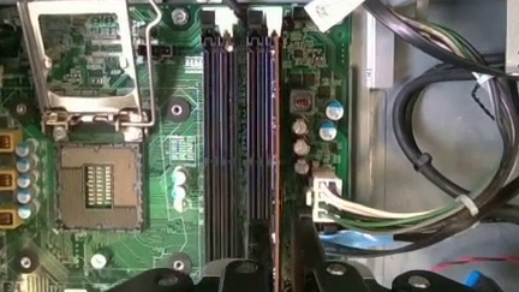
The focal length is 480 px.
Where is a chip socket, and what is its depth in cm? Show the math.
Position in the image: (99, 176)
Endpoints: (59, 187), (141, 187)
Span in pixels = 141 - 59 = 82 px
Physical span ≈ 3.9 cm
Distance from the camera = focal length · physical span / span in pixels = 480 · 3.9 / 82 = 22.8 cm
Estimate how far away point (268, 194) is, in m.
0.213
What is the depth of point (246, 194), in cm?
21.9
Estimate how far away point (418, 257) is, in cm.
23.4
